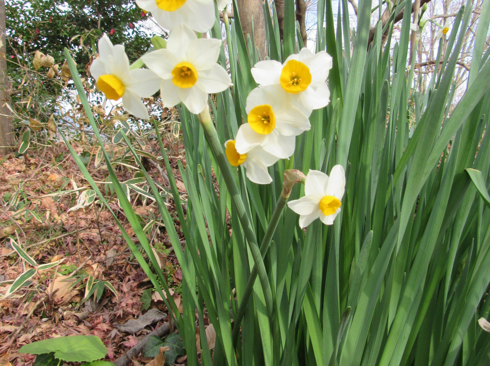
**camera to the thick green stalk @ (237, 203) distance pls**
That's 16.6 centimetres.

**what's the real distance the dried fallen leaf @ (141, 321) to the white daffodil petal @ (291, 122)**
Around 38.5 centimetres, point to point.

**I'm about to grab the yellow corona center @ (295, 77). How wide is it?**
Something like 1.3 centimetres.

**Who's closer to the camera, the dried fallen leaf @ (141, 321) or the white daffodil petal @ (291, 122)?**
The white daffodil petal is the nearer one.

**Do you know how wide the white daffodil petal @ (291, 122) is?**
About 1.3 centimetres.

**Distance from the thick green stalk @ (237, 203) to the yellow corona center @ (295, 77)?**
Close to 5.9 centimetres.

